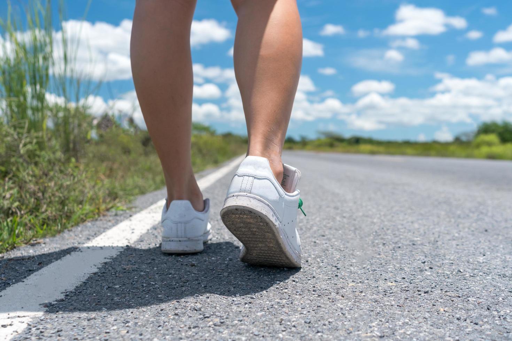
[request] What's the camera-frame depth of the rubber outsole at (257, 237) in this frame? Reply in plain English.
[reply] The distance from the camera to the rubber outsole at (257, 237) comes out to 76.4 cm.
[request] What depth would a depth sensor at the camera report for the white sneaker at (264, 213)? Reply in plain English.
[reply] In camera coordinates, the white sneaker at (264, 213) has a depth of 72.6 cm.
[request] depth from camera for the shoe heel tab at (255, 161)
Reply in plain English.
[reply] The range from the camera to the shoe heel tab at (255, 161) is 75.4 cm.
